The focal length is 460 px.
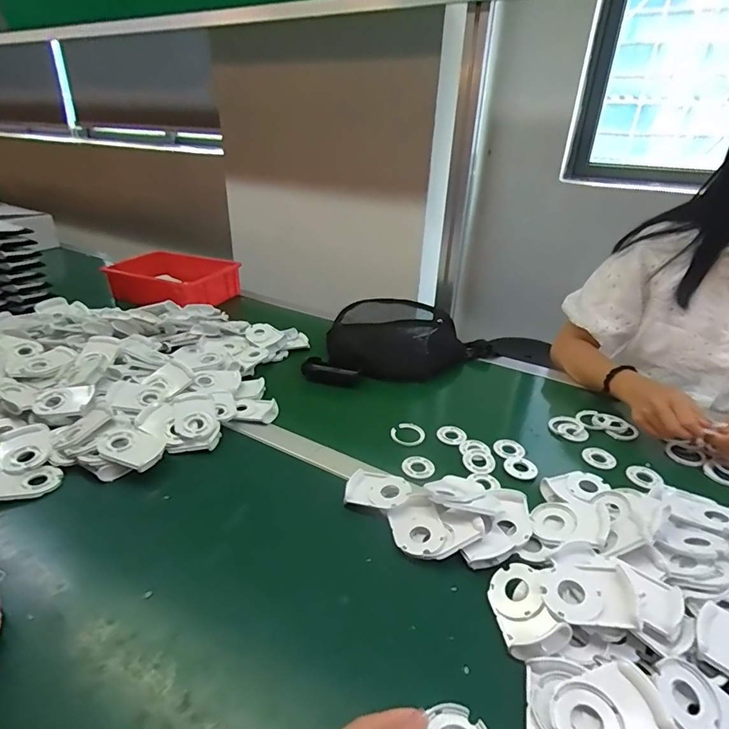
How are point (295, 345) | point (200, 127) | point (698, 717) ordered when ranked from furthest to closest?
point (200, 127)
point (295, 345)
point (698, 717)

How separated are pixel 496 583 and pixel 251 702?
10.02 inches

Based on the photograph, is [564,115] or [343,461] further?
[564,115]

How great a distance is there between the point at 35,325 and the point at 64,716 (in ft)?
2.45

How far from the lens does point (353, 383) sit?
0.86 metres

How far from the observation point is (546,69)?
1.27m

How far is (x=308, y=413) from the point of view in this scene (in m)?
0.81

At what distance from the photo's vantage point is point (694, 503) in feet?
1.82

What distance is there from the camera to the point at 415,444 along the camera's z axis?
2.341 ft

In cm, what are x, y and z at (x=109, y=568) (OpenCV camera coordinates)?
(-26.9, 21.5, 48.1)

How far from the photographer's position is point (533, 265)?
1734 millimetres

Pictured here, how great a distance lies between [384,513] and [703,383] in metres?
0.69

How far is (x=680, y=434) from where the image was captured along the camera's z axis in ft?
2.08

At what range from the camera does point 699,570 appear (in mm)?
471

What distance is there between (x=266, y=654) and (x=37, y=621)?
0.708ft

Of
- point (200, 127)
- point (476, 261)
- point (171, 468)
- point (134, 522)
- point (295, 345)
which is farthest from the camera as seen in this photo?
point (200, 127)

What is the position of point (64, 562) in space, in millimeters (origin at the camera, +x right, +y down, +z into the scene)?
(-318, 210, 482)

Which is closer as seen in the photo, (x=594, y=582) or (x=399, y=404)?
(x=594, y=582)

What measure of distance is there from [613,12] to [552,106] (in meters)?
0.24

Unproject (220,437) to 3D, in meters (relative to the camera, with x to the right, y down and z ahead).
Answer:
(-0.217, 0.110, 0.685)

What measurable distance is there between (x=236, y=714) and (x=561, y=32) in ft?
5.05

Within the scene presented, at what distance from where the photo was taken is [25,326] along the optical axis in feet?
2.90

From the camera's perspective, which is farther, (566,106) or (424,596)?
(566,106)
